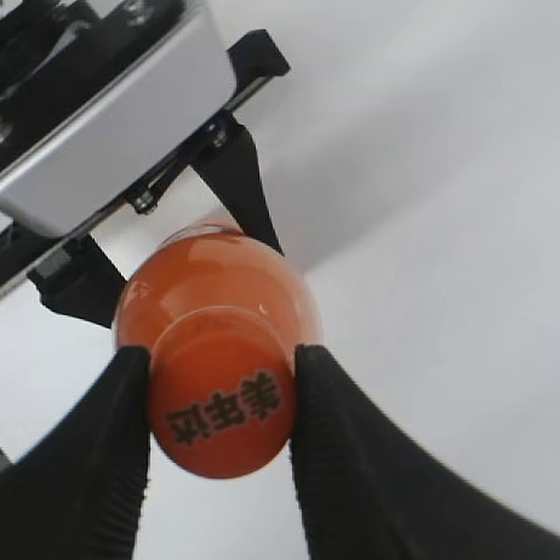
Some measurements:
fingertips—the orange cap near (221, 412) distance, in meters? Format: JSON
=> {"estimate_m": 0.009}
